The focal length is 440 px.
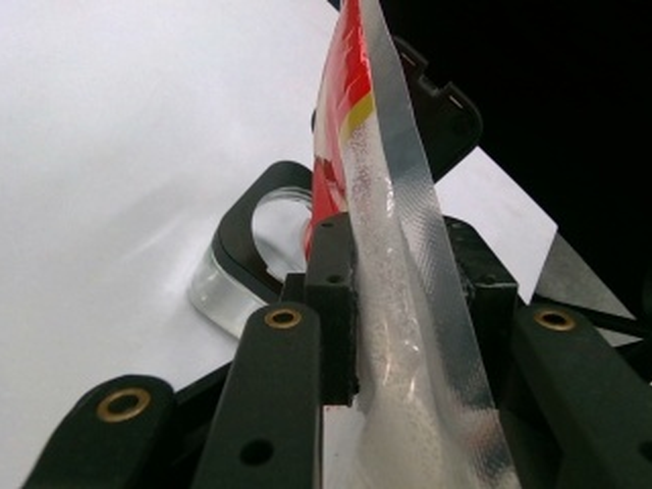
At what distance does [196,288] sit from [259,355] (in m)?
0.20

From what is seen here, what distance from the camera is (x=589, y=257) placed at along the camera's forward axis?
1.23m

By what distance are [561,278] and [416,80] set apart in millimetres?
1495

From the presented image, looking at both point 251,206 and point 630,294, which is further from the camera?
point 630,294

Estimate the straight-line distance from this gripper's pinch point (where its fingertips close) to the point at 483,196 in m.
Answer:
0.36

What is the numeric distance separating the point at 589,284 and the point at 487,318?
161.0 cm

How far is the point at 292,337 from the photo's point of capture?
0.07 metres

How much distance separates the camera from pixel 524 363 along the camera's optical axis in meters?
0.07

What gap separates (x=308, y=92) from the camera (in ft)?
1.27

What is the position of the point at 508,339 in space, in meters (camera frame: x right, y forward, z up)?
(0.034, 0.080, -0.017)

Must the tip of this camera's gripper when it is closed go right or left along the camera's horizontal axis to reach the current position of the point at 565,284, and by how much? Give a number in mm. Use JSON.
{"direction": "right", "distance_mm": 802}

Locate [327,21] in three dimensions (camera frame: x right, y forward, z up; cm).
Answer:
(0.2, 43.8, 22.2)

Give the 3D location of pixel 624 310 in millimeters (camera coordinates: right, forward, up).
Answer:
(959, 1365, -212)

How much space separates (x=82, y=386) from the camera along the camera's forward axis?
8.99 inches

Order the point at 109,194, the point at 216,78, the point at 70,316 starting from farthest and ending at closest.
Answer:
the point at 216,78 > the point at 109,194 > the point at 70,316

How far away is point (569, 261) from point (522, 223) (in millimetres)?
1193

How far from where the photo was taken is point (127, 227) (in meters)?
0.27

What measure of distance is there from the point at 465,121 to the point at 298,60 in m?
0.24

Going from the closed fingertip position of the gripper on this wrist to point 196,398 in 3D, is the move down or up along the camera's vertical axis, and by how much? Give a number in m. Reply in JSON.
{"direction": "down", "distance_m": 0.022}

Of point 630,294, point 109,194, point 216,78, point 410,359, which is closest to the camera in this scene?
point 410,359

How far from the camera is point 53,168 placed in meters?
0.27

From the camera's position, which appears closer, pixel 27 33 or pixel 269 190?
pixel 269 190

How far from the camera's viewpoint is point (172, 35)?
0.35 m

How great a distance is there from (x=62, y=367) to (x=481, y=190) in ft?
1.23

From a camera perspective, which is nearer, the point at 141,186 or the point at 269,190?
the point at 269,190

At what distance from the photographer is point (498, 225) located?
42.4 cm

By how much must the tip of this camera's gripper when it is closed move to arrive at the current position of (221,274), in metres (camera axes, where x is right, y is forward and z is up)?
(-0.066, 0.109, -0.013)
